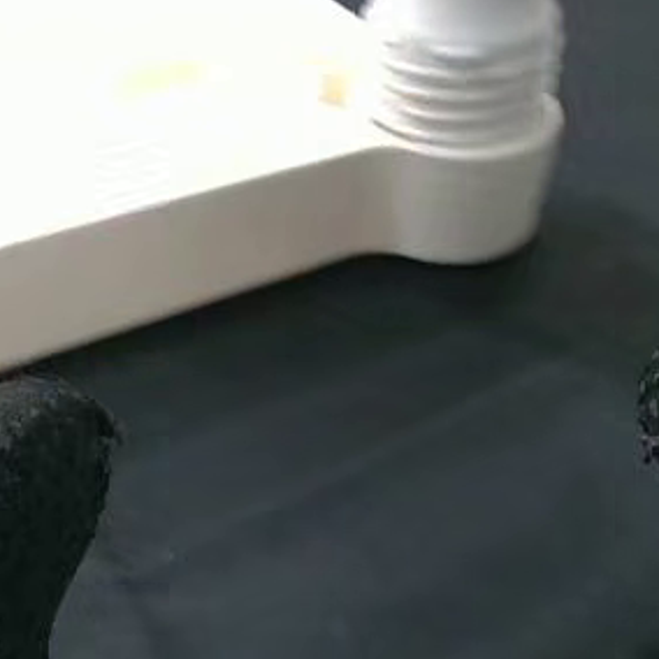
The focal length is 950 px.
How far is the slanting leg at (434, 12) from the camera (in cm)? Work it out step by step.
Real span ≈ 4.9 cm
Opposite edges: (367, 11), (558, 16)
Apparent span = sqrt((558 - 367)^2 + (16 - 11)^2) = 191 px
Distance from the camera = focal length * real span / apparent span = 950 * 4.9 / 191 = 24.4 cm
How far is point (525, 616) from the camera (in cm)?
19.5
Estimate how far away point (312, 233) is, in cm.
26.0
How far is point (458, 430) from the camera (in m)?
0.23
